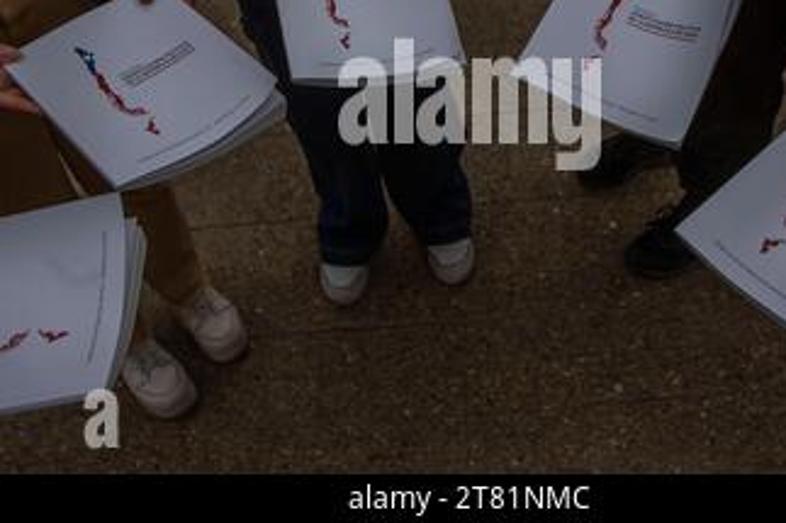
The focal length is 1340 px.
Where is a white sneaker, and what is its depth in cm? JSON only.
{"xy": [159, 380], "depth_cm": 204.3}
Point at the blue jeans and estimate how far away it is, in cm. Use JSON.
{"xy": [319, 125], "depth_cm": 191.8}
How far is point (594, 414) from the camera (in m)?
2.026
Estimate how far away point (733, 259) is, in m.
1.491
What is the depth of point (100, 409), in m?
2.084
